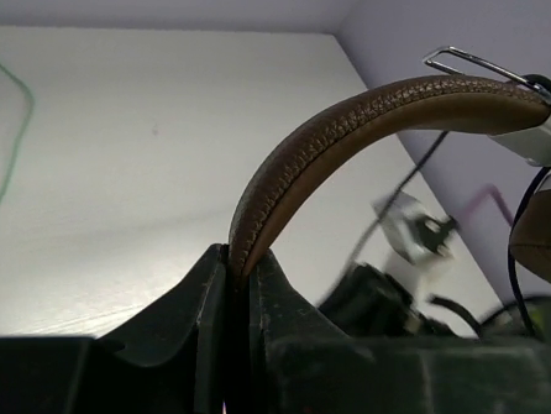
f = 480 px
Seen from the camera, the tabletop at <145, 183> lies at a depth of 59.0 centimeters.
Pixel <9, 171> is at a depth of 51.7 centimeters.
The picture puts pixel <478, 214> at a depth of 80.2 centimeters.
